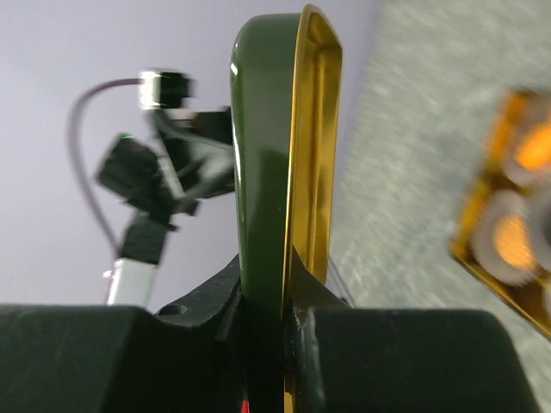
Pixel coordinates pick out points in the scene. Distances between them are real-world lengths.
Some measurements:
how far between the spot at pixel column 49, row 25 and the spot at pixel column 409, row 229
720 mm
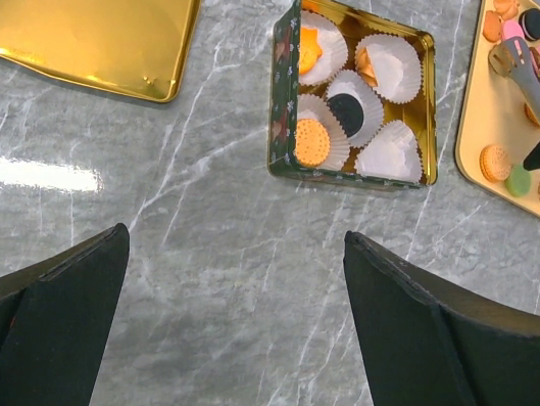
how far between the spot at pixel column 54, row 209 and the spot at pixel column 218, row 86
183 mm
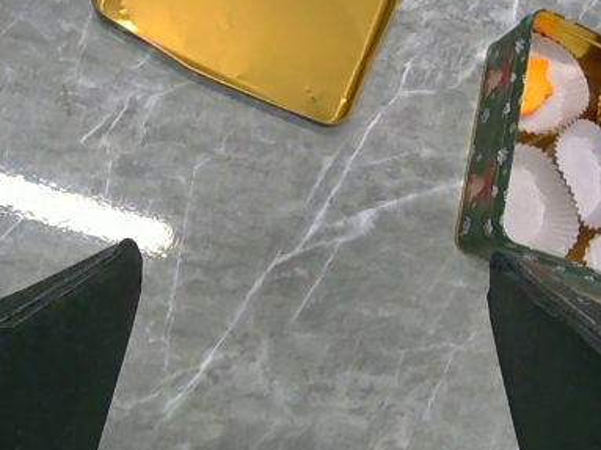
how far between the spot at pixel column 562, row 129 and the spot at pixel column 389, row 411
225 mm
